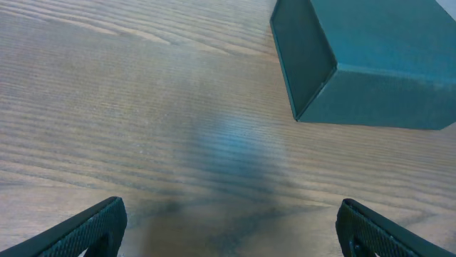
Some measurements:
Depth-wise, along the approach, the box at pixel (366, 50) lies in front of the fingers by 15 cm.
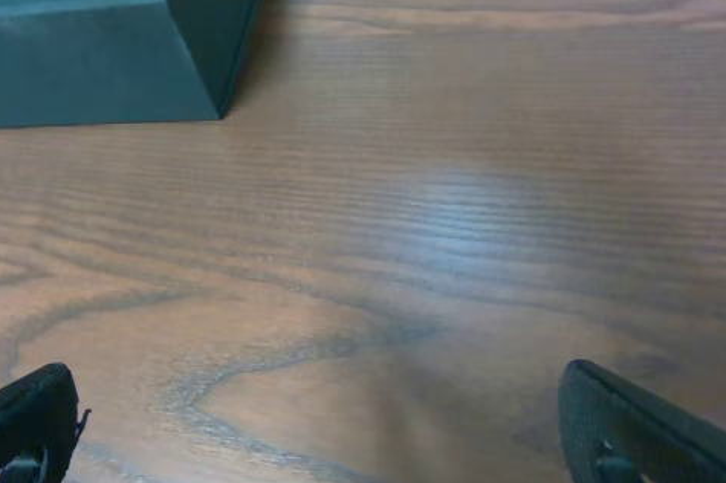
Depth-wise, along the approach, the box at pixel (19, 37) lies in front of the fingers by 19 cm.
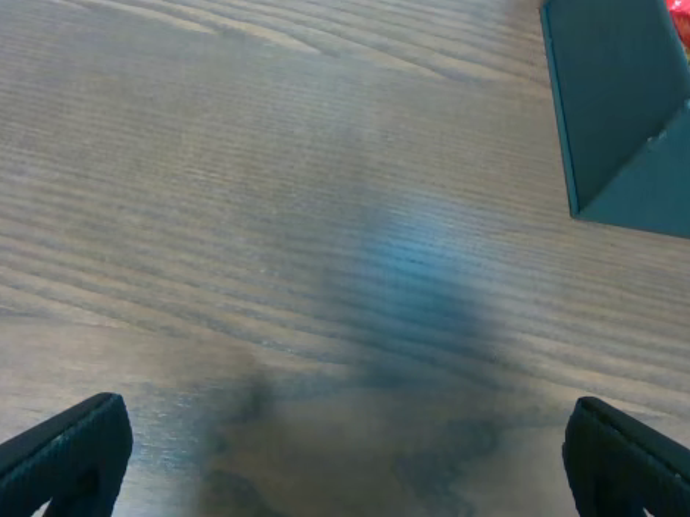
Depth-wise, along the approach, the box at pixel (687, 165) lies in front of the fingers by 12 cm.
